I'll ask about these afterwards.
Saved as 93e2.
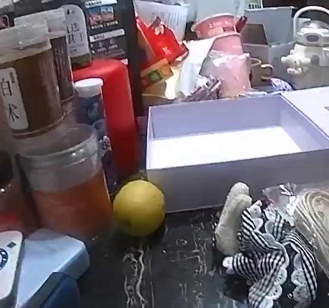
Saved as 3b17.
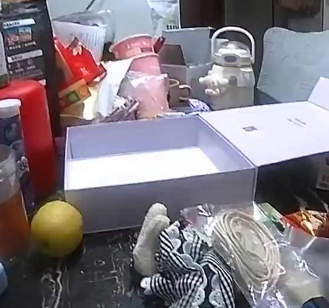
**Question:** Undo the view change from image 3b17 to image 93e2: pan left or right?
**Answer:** right

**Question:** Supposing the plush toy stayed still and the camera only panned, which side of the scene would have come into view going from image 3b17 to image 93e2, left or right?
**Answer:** left

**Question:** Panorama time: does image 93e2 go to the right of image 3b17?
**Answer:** no

